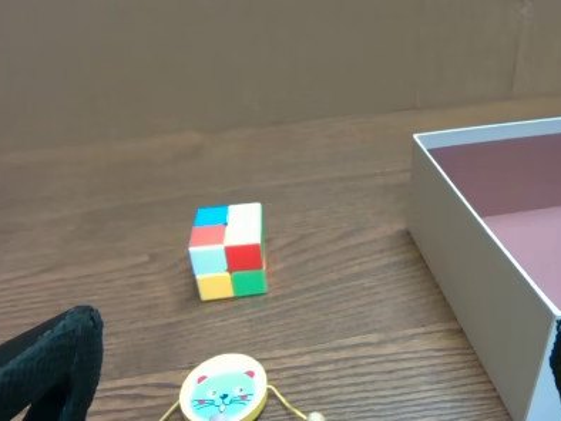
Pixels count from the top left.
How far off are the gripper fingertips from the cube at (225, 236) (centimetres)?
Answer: 23.9 centimetres
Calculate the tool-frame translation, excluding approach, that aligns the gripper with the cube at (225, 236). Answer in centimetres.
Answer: 7.2 centimetres to the left; 11.4 centimetres down
